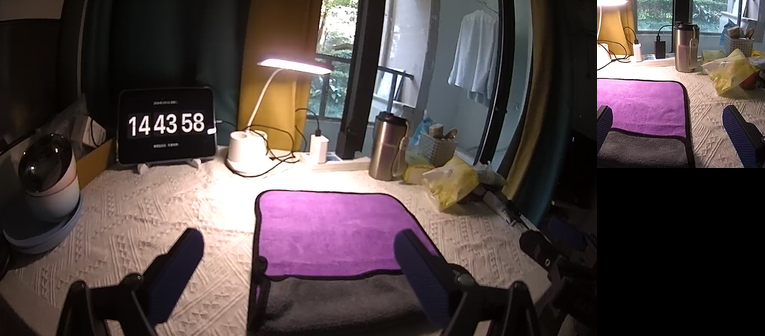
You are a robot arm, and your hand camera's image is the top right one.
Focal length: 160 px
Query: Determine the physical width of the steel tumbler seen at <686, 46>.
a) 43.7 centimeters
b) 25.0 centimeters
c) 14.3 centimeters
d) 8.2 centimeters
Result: d
